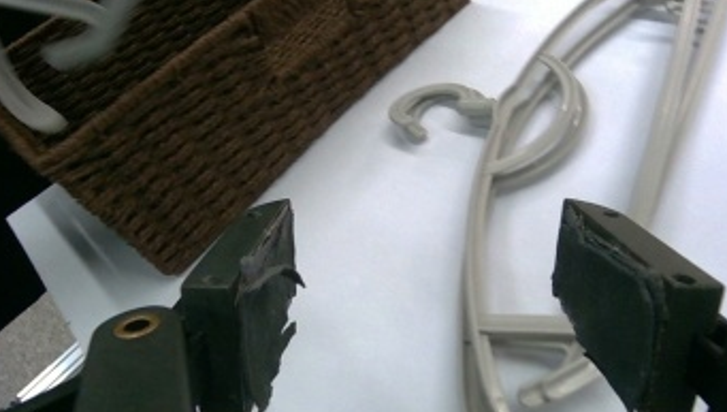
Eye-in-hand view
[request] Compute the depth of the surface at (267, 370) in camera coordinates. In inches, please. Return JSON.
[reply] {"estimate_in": 3.3}
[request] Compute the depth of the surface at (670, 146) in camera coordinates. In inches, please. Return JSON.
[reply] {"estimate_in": 10.4}
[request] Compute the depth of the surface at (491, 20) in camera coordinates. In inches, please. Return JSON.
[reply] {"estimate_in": 16.3}
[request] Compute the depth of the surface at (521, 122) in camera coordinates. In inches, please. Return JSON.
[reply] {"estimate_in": 12.4}
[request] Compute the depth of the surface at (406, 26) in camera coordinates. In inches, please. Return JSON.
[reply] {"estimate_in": 15.9}
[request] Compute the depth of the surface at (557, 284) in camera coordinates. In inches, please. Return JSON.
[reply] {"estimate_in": 4.0}
